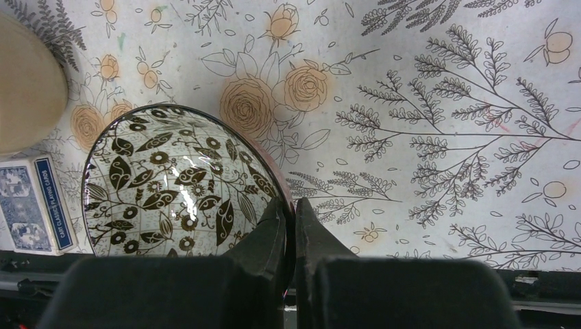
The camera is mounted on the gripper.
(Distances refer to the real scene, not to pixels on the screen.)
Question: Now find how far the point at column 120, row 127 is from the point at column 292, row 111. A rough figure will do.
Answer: 92 mm

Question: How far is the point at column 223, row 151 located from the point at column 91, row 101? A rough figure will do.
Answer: 139 mm

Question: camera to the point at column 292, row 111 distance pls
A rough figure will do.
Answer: 180 mm

